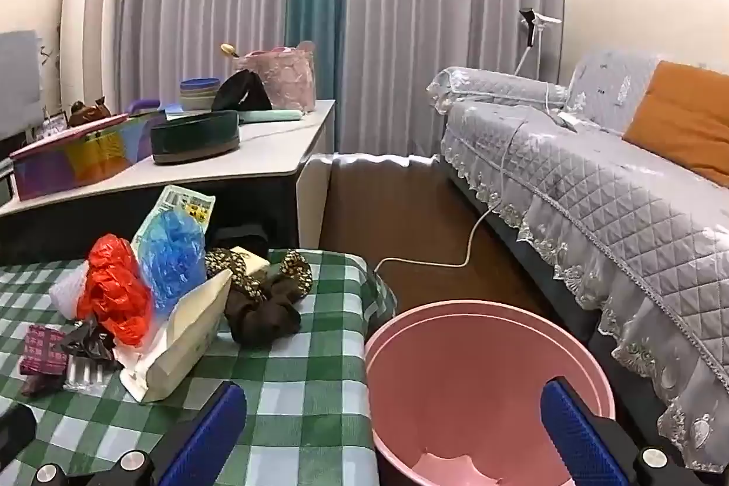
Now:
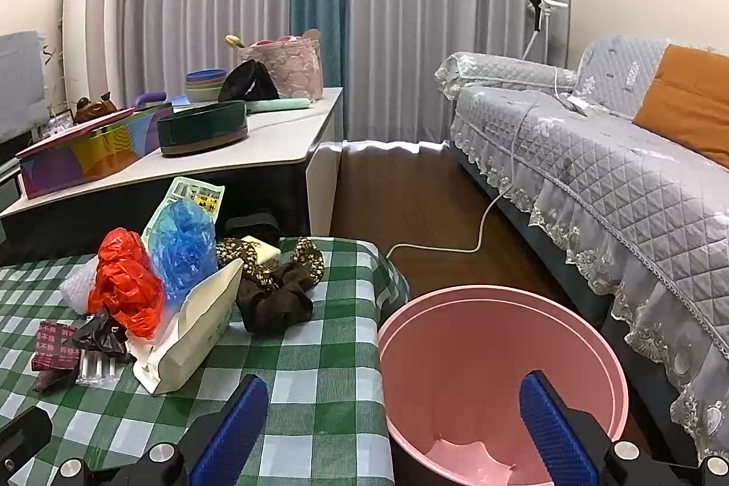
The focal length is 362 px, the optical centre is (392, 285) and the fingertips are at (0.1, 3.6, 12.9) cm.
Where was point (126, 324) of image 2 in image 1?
[114, 331]
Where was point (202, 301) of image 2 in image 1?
[190, 311]
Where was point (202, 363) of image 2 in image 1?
[189, 373]
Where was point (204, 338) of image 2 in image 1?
[192, 348]
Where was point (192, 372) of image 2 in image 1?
[180, 381]
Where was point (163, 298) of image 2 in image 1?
[151, 307]
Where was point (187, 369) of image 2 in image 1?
[175, 378]
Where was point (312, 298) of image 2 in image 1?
[300, 310]
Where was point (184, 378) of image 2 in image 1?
[172, 387]
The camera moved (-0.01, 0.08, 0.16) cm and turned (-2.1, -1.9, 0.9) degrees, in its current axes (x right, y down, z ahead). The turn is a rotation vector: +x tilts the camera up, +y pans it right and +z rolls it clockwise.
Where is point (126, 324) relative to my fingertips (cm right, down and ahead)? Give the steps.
In image 1: (114, 331)
Lens distortion: too large to triangulate
Depth ≈ 23.6 cm
Right of the camera ≈ -21.8 cm
Down from the camera ≈ 3.1 cm
From the fingertips = (right, down, depth) − fingertips = (-21.8, 3.1, 23.6) − (0.1, 3.6, 12.9) = (-21.9, -0.5, 10.7) cm
Between the fingers? no
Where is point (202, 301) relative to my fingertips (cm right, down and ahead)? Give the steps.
In image 1: (190, 311)
Lens distortion: too large to triangulate
Depth ≈ 21.6 cm
Right of the camera ≈ -12.6 cm
Down from the camera ≈ 1.1 cm
From the fingertips = (right, down, depth) − fingertips = (-12.6, 1.1, 21.6) − (0.1, 3.6, 12.9) = (-12.7, -2.5, 8.7) cm
Between the fingers? no
